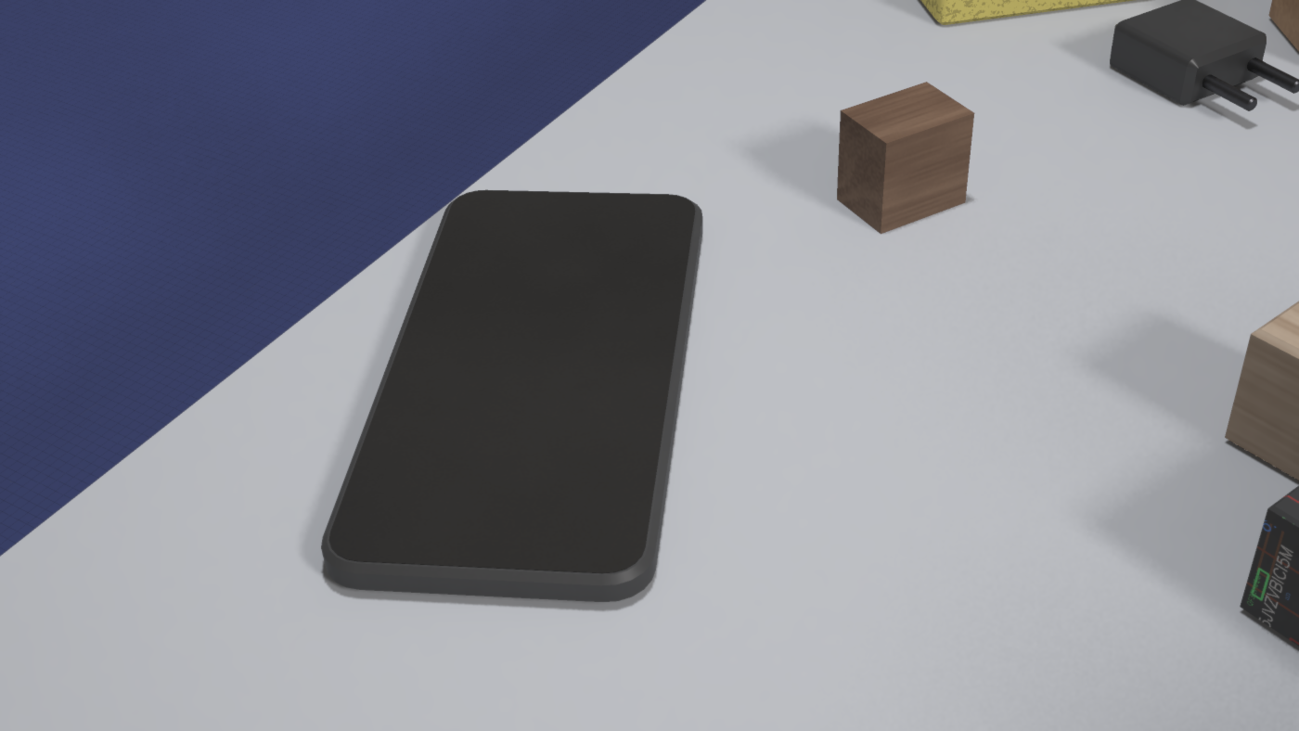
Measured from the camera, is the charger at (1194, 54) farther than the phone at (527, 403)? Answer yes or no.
yes
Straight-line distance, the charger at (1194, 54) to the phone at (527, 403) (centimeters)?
24.3cm
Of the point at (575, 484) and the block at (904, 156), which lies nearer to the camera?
the point at (575, 484)
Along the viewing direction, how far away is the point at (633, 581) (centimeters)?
32.6cm
